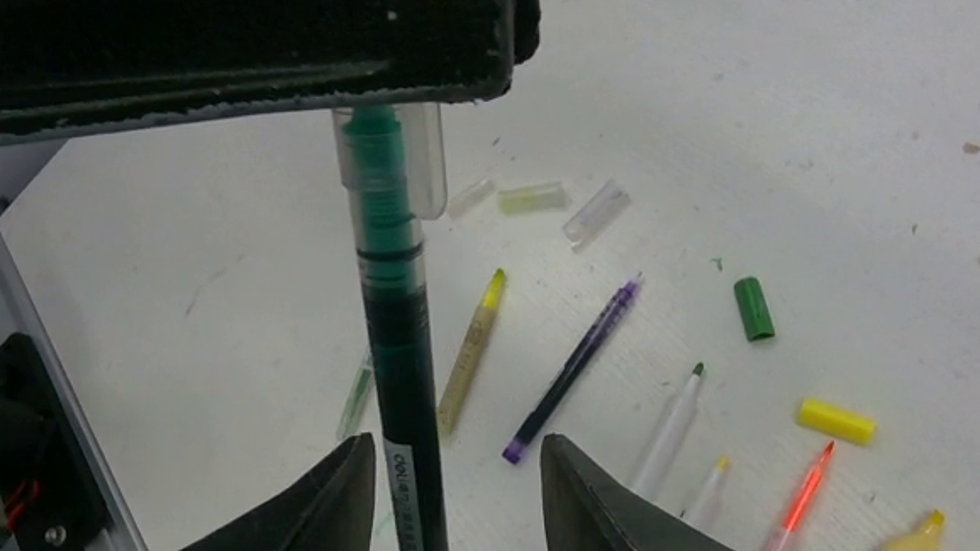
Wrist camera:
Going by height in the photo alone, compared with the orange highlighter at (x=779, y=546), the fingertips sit higher.
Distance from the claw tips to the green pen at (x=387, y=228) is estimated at 6.5 cm.
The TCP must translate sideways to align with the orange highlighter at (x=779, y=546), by 14.2 cm to the right.
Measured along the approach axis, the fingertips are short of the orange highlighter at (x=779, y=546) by 3.5 cm.
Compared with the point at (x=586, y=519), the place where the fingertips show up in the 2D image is higher.
